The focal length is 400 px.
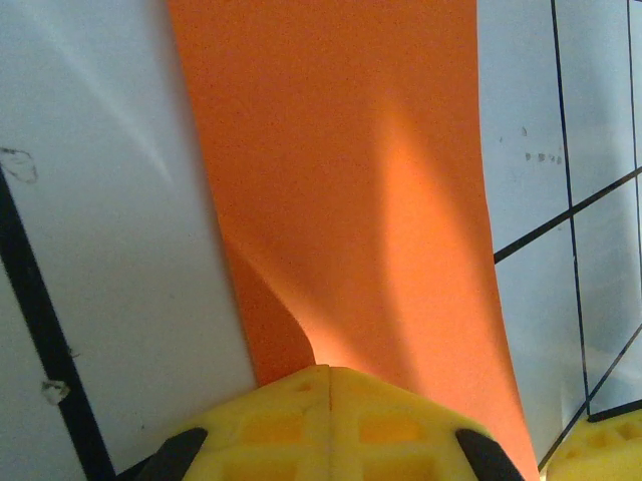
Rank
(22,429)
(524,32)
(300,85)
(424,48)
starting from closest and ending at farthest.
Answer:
1. (22,429)
2. (300,85)
3. (424,48)
4. (524,32)

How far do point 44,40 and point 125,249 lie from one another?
0.03 meters

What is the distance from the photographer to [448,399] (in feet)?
0.42

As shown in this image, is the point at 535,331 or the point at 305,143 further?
the point at 535,331

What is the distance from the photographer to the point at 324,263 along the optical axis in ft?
0.30

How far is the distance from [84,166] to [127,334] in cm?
2.9

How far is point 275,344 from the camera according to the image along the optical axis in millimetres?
86

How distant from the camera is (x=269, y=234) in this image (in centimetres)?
8.4

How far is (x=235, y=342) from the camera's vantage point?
8.1 cm

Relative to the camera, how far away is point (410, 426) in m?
0.07

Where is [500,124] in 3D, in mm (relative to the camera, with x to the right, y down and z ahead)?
(65, -42, 141)

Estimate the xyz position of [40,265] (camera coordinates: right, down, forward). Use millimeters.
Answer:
(-43, 3, 61)

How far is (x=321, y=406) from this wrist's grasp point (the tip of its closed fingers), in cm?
2.3

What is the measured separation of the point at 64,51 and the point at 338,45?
0.189 feet

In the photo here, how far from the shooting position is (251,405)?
2.85 inches

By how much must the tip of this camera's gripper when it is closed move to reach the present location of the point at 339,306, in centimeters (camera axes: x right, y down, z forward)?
(0.4, -1.9, 0.3)

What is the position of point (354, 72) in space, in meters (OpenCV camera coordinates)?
(0.009, -0.042, 0.097)

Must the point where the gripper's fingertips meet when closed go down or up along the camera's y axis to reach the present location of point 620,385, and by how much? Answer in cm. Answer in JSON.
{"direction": "down", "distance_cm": 5.1}

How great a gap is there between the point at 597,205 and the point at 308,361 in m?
0.19

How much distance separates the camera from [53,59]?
2.40 inches

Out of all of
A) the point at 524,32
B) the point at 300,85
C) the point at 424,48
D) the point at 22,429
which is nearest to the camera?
the point at 22,429

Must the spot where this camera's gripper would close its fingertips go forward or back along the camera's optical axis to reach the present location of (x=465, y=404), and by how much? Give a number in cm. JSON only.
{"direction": "forward", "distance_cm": 3.8}

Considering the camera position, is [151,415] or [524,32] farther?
[524,32]

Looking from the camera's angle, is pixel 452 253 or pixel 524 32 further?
pixel 524 32

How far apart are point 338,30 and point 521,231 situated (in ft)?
0.35

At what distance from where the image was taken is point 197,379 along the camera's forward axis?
77mm
